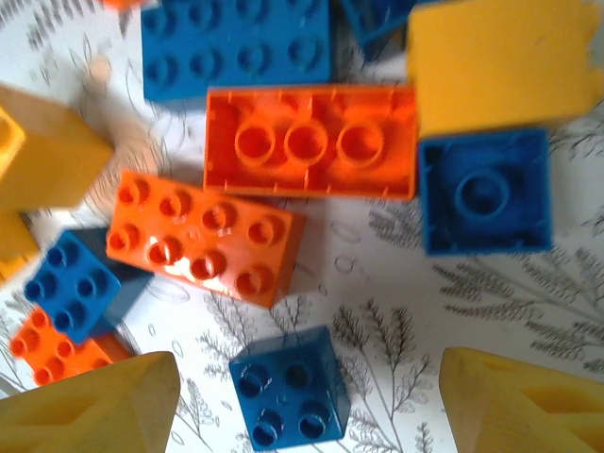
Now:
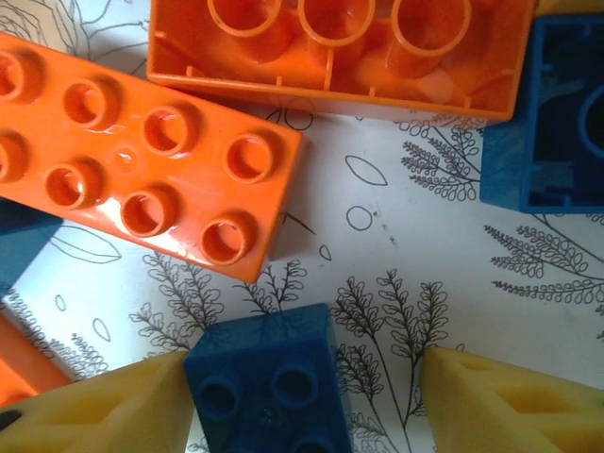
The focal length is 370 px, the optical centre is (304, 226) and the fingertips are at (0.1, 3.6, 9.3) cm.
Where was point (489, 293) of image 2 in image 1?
[443, 314]
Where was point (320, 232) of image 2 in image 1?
[318, 276]
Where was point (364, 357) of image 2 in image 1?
[356, 365]
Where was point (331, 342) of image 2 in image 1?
[331, 354]
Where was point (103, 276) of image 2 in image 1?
[178, 311]
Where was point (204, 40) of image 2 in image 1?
[234, 164]
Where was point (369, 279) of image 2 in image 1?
[354, 307]
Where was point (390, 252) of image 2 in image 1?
[367, 286]
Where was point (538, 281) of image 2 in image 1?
[477, 304]
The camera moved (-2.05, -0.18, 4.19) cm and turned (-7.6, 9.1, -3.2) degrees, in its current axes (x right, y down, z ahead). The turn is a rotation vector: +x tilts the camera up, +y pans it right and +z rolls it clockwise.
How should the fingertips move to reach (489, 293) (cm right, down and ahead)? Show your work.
Same point in image 1: (443, 314)
Lens distortion: small
Corrected for the turn = (443, 314) rotated by (7.6, -9.1, 3.2) degrees = (373, 266)
Shift in x = 373 - 489 = -116 px
Pixels from centre = 373 - 304 = 69 px
Depth = (focal length × move right - pixels from centre × move ahead) / shift = (370 × (-2.05) - 69 × 4.19) / (-116) = (-758.5 - 289.11) / (-116) = -1047.61 / (-116) = 9.0 cm
Right of the camera = (x - centre x) × depth / focal length = (489 - 304) × 9.0 / 370 = 4.5 cm
Down from the camera = (y - centre y) × depth / focal length = (293 - 226) × 9.0 / 370 = 1.6 cm
Offset = (right, down, depth) - fingertips = (4.5, 1.6, 9.0) - (0.1, 3.6, 9.3) = (4.4, -2.0, -0.3) cm
Is that point where the fingertips would close? maybe
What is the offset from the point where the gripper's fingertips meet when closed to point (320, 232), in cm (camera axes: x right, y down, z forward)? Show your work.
Same point in image 1: (318, 276)
Lens distortion: small
Corrected for the turn = (318, 276) rotated by (7.6, -9.1, 3.2) degrees = (258, 226)
Shift in x = 258 - 320 = -62 px
Pixels from centre = 258 - 304 = -46 px
Depth = (focal length × move right - pixels from centre × move ahead) / shift = (370 × (-2.05) - (-46) × 4.19) / (-62) = (-758.5 - (-192.74)) / (-62) = -565.76 / (-62) = 9.1 cm
Right of the camera = (x - centre x) × depth / focal length = (320 - 304) × 9.1 / 370 = 0.4 cm
Down from the camera = (y - centre y) × depth / focal length = (232 - 226) × 9.1 / 370 = 0.1 cm
Offset = (right, down, depth) - fingertips = (0.4, 0.1, 9.1) - (0.1, 3.6, 9.3) = (0.3, -3.5, -0.2) cm
Is that point where the fingertips would close? no
